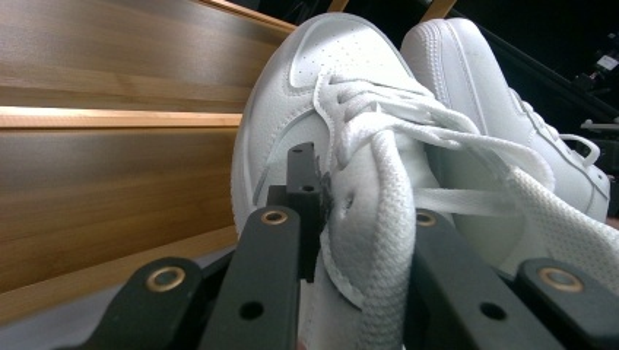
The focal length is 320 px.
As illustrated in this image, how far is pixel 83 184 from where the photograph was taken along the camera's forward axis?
0.320m

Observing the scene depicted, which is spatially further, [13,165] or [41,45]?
[13,165]

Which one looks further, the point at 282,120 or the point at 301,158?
the point at 282,120

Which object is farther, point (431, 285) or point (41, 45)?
point (41, 45)

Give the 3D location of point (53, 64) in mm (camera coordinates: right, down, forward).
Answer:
(-124, -54, 152)

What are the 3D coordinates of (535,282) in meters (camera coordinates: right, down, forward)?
(0.041, 0.020, 0.058)

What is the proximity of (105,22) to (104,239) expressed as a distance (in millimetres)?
188

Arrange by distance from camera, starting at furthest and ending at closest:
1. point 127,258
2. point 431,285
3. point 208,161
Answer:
point 208,161, point 127,258, point 431,285

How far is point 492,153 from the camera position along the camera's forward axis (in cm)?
10.2

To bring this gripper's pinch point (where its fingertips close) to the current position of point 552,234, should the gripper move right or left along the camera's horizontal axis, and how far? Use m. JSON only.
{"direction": "right", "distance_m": 0.056}

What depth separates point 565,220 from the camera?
8.4cm

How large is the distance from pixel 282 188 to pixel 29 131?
0.378 metres

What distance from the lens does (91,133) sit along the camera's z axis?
37.4 cm

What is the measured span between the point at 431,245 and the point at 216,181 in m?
0.383

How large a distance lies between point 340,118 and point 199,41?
193 mm

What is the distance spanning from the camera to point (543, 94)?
1025 mm

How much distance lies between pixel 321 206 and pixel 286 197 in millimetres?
10

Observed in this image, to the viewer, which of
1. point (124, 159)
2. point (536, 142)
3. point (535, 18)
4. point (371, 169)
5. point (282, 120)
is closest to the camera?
point (371, 169)

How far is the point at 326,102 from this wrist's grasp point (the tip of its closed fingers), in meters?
0.044

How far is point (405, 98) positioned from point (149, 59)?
0.162 meters

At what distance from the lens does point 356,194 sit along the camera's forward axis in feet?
0.278

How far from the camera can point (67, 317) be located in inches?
9.31

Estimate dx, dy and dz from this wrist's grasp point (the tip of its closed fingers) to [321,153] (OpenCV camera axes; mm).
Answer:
(-5, -10, 11)

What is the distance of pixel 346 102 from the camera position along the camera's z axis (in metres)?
0.132

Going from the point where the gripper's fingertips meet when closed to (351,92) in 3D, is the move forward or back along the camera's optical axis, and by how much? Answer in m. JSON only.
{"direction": "forward", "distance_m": 0.025}

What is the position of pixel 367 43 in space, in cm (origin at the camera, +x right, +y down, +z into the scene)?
(3.3, -7.7, 18.3)

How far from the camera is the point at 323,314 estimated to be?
0.266 ft
